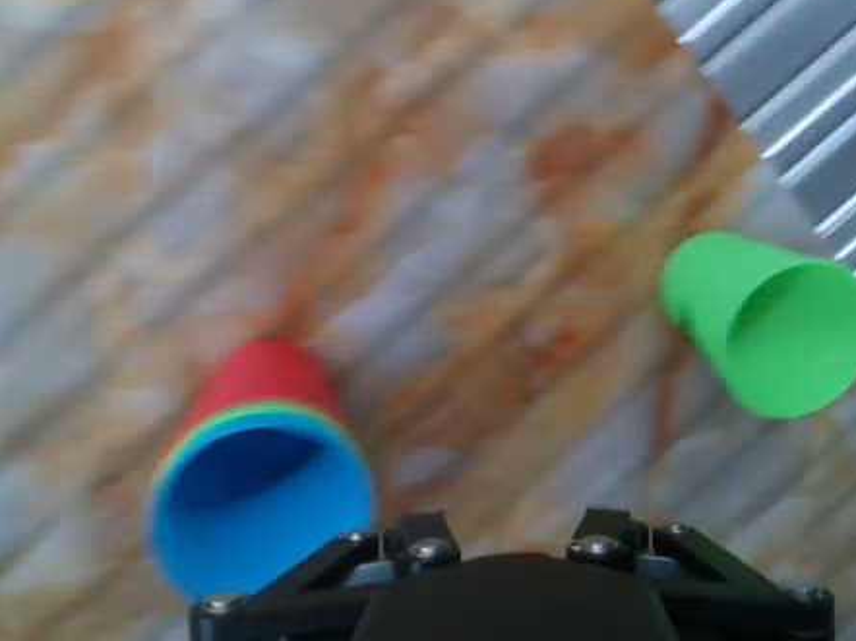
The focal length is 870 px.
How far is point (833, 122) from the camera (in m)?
0.465
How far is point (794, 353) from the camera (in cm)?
42.6
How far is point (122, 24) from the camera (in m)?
0.356
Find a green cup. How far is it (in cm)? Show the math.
Position in the image: (771, 308)
Opposite edges: (710, 233), (842, 392)
Apparent size = √((842 − 710)² + (392 − 233)²) = 207 px
Physical size ≈ 9.8 cm
Distance from the camera = focal length × physical size ÷ apparent size = 870 × 9.8 ÷ 207 = 41.2 cm
